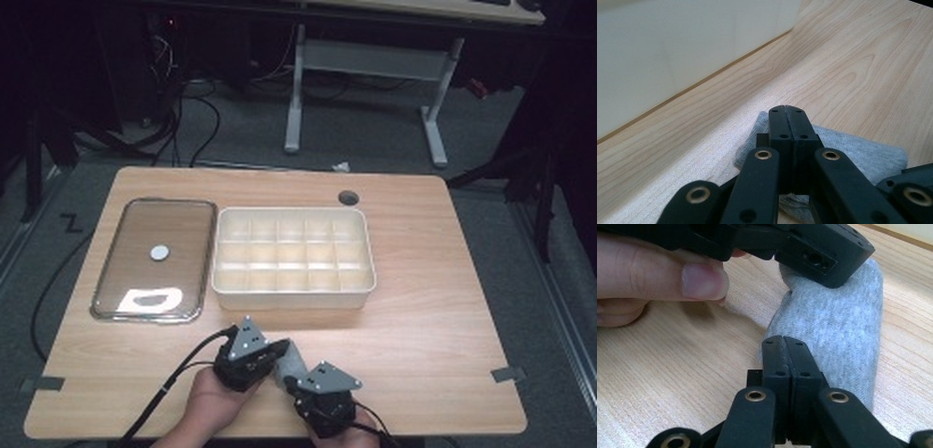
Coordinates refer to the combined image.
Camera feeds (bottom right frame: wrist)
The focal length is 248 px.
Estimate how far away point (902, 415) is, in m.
0.11
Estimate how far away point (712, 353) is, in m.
0.13
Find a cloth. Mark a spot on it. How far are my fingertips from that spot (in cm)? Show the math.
Where the fingertips would meet: at (780, 363), depth ≈ 11.2 cm
Cloth: at (844, 332), depth ≈ 10.3 cm
Forward = object depth - fingertip depth = 10.3 - 11.2 = -0.9 cm
Right of the fingertips ≈ 2.6 cm
Down from the fingertips ≈ -1.3 cm
Distance = sqrt(forward^2 + right^2 + down^2) = sqrt((-0.9)^2 + 2.6^2 + (-1.3)^2) = 3.0 cm
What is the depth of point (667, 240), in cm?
7.7
